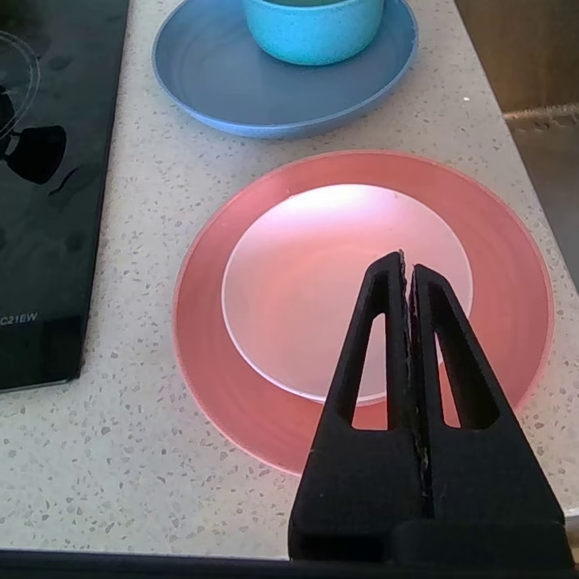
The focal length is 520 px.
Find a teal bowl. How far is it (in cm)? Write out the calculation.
Location: (312, 33)
Edges: (251, 32), (376, 32)
Span in pixels = 376 − 251 = 125 px
Real span ≈ 9.0 cm
Depth = focal length × real span / span in pixels = 520 × 9.0 / 125 = 37.4 cm
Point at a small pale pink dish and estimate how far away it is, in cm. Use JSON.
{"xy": [305, 252], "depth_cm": 26.1}
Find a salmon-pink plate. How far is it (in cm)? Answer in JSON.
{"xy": [262, 415], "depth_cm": 23.9}
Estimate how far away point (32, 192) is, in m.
0.343
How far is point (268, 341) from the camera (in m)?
0.232
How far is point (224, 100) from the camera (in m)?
0.365
